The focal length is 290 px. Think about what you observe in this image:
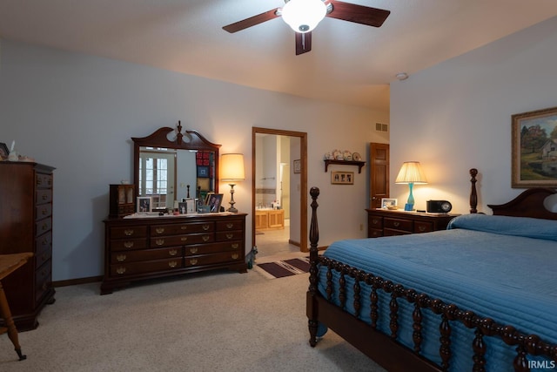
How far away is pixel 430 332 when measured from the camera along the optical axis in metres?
1.26

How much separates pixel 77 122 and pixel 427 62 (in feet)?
13.5

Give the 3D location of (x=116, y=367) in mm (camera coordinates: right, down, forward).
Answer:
(-998, 1113, 1769)

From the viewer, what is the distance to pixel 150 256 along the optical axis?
124 inches

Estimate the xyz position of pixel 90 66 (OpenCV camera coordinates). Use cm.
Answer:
(-214, -136, 327)

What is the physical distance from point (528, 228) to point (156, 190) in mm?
3774

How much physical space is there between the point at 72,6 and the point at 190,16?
92cm

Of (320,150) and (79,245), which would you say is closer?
(79,245)

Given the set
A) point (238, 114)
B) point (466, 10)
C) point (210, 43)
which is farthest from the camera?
point (238, 114)

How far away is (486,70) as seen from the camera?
3.02 metres

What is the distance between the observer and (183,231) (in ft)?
10.9

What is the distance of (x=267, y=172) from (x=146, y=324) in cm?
607

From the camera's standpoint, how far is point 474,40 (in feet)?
9.52

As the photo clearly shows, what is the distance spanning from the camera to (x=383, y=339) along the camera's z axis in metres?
1.47

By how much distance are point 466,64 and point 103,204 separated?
4419 mm

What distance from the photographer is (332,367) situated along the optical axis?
1780 millimetres

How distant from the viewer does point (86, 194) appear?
3.27 m

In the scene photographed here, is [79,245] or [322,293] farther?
[79,245]

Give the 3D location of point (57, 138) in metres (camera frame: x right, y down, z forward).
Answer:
(-2.41, -0.52, 3.14)

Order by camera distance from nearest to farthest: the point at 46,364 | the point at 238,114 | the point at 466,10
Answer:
the point at 46,364 < the point at 466,10 < the point at 238,114

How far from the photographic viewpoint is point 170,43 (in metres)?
2.98

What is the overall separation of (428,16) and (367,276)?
90.3 inches
